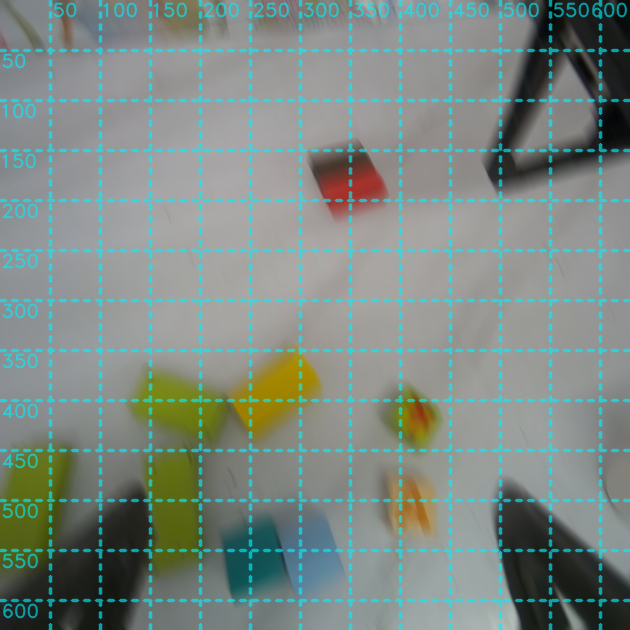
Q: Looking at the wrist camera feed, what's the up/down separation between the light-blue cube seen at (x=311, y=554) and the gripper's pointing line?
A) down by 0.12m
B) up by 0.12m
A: A
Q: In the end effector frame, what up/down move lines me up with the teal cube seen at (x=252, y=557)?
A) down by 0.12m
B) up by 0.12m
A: A
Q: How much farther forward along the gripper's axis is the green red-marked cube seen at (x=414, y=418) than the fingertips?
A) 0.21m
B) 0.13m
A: B
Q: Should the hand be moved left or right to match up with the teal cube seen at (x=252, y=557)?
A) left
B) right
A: A
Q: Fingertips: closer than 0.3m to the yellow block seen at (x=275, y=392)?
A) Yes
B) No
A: A
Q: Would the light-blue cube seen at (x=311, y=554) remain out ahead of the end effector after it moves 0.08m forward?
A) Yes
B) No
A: B
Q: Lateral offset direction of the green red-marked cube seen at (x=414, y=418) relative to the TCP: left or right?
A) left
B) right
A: B
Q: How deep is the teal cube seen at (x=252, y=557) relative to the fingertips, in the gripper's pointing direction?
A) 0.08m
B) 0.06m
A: B
